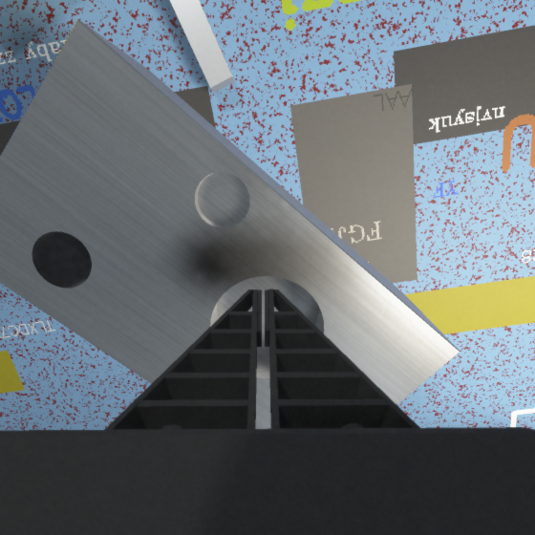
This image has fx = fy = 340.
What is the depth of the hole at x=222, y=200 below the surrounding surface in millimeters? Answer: 5
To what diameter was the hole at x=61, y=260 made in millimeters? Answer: 25
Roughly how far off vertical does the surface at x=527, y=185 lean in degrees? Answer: 90
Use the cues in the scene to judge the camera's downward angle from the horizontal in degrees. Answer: 72
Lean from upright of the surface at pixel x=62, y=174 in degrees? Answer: 90
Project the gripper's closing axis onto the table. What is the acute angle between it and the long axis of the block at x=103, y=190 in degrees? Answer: 40
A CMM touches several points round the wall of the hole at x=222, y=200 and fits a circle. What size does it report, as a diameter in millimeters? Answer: 22
